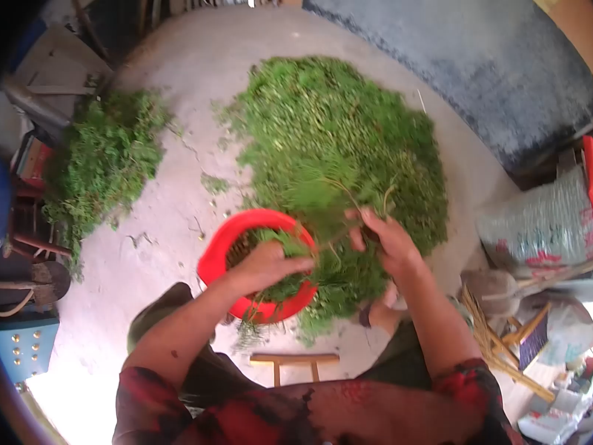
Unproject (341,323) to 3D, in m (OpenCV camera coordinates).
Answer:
(0.154, 0.363, 0.747)

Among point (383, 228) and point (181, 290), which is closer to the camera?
point (383, 228)

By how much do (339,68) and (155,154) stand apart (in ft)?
3.069

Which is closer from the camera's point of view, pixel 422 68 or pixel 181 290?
pixel 181 290

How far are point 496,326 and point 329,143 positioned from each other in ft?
4.371

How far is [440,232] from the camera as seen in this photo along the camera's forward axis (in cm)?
85.1

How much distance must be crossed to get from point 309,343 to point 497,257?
926mm

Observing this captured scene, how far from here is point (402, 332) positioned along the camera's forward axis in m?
0.415

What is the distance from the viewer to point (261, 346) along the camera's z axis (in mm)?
732

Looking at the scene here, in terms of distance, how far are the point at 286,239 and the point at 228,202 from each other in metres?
0.537

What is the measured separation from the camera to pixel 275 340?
0.726m

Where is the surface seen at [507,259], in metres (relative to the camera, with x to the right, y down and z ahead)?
(0.923, 0.173, 0.673)

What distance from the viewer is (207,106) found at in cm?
88.6

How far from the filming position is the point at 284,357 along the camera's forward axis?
72.6cm

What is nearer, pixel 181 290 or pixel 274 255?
pixel 274 255

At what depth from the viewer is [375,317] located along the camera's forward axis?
26.31 inches

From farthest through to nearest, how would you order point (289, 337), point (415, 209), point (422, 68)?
point (422, 68)
point (415, 209)
point (289, 337)

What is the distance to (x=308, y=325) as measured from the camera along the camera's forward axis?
0.742 metres

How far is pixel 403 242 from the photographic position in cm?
31.8

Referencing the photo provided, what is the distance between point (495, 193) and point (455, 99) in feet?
2.000

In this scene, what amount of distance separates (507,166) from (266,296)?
1600 mm

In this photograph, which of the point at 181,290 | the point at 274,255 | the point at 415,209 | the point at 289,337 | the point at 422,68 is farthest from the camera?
the point at 422,68

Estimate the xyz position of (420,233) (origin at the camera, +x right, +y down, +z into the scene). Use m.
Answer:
(0.493, 0.046, 0.820)
